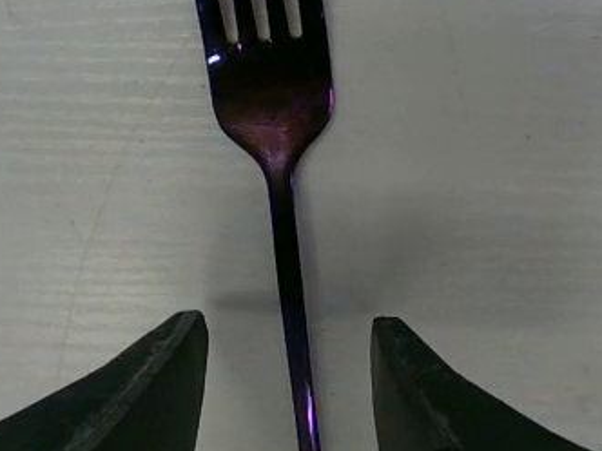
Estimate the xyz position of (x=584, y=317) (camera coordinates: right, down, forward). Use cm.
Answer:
(6.1, 2.0, 15.0)

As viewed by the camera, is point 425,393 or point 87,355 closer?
point 425,393

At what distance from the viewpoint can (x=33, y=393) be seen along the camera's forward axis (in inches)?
6.58

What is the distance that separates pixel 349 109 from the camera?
13.8 cm

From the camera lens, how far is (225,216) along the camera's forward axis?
0.147m

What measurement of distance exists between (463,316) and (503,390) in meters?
0.021

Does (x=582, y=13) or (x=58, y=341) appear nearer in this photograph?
(x=582, y=13)

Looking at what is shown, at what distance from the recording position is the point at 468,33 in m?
0.131

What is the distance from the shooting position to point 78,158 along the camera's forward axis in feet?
0.476

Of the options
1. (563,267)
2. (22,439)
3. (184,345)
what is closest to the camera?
(22,439)

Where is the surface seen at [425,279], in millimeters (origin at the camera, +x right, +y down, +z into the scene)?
(26, 12, 149)

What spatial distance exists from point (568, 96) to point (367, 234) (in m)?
0.047

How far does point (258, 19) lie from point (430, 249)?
0.187 ft

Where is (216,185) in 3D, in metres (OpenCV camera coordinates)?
(-0.017, -0.008, 0.145)

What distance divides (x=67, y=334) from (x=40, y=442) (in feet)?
0.276

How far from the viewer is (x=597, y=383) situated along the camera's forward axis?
155 millimetres

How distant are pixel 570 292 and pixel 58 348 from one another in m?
0.114

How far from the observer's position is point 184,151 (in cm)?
14.3

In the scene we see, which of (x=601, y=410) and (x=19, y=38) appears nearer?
(x=19, y=38)

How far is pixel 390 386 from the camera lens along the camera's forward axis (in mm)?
112

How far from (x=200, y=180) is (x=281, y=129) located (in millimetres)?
21

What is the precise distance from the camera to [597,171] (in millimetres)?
138

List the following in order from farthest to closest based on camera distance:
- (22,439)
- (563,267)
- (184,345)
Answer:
(563,267) > (184,345) > (22,439)
